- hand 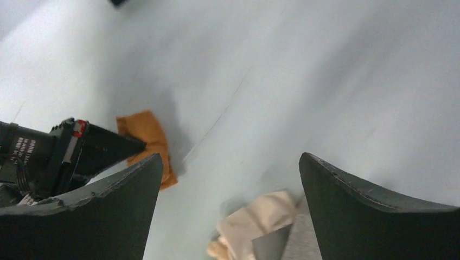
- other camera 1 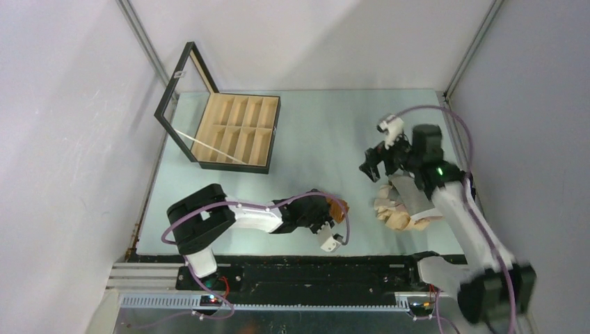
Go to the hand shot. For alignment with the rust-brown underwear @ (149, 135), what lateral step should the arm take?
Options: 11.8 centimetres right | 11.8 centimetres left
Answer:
11.8 centimetres left
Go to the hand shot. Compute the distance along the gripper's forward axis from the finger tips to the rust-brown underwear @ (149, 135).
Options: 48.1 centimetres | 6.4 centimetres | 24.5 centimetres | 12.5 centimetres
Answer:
12.5 centimetres
